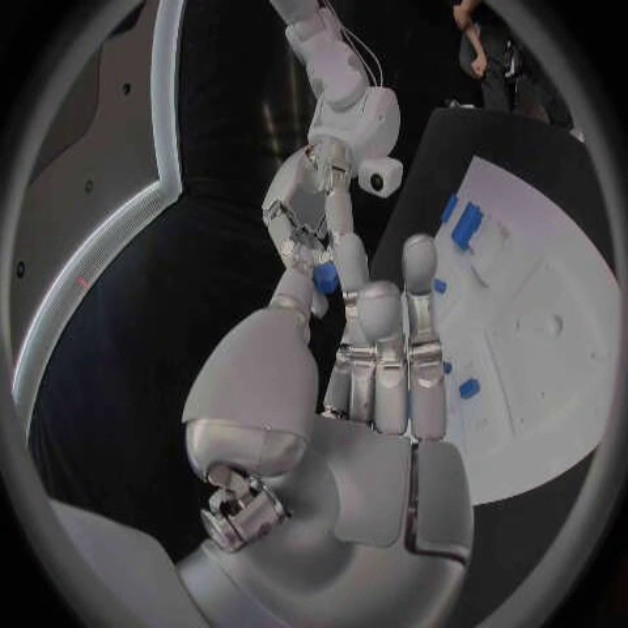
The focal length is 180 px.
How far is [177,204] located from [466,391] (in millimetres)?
2176

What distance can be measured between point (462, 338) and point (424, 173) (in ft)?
1.38

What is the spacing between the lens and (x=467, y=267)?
220 millimetres

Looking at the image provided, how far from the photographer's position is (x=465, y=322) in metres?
0.21

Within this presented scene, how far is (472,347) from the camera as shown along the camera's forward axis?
0.611 feet

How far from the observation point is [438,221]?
320mm

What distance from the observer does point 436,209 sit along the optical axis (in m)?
0.33

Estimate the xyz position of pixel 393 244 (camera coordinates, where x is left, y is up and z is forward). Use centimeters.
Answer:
(-28.0, 20.6, 59.4)

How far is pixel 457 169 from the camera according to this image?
0.831 feet

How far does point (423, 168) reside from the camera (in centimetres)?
41.2

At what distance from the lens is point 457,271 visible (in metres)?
0.24

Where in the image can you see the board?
[548, 326]

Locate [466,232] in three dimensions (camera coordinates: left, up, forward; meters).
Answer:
(-0.232, 0.102, 0.204)
